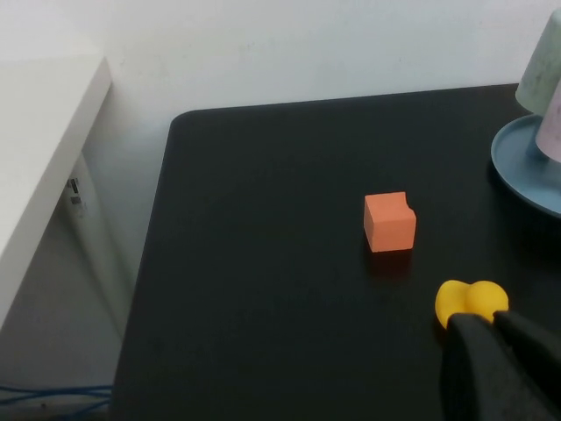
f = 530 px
Compute the norm of the vector from the orange cube at <389, 221> to the surface at <527, 248>. Reply in plain English.
About 0.125 m, straight-line.
Compute the norm of the vector from the surface at <135, 34> to the surface at <349, 56>. Reply in plain English.
About 0.273 m, straight-line.
Compute the norm of the vector from the surface at <173, 153> to the surface at <495, 349>. Reply in plain English.
About 0.572 m, straight-line.
Compute the norm of the vector from the surface at <267, 210> to the surface at <486, 79>. Reply in plain English.
About 0.380 m, straight-line.
Now determine: the surface at <173, 153> or the orange cube at <389, 221>, which is farther from the camera? Reply in plain English.
The surface at <173, 153>, by depth.
between the surface at <267, 210> and the surface at <495, 349> which is further from camera
Reply in plain English.
The farther one is the surface at <267, 210>.
Out of the surface at <527, 248> and the surface at <486, 79>, which one is the farther away? Reply in plain English.
That's the surface at <486, 79>.
Estimate the camera's range to the surface at <349, 56>. Reply in plain English.
0.694 m, roughly.
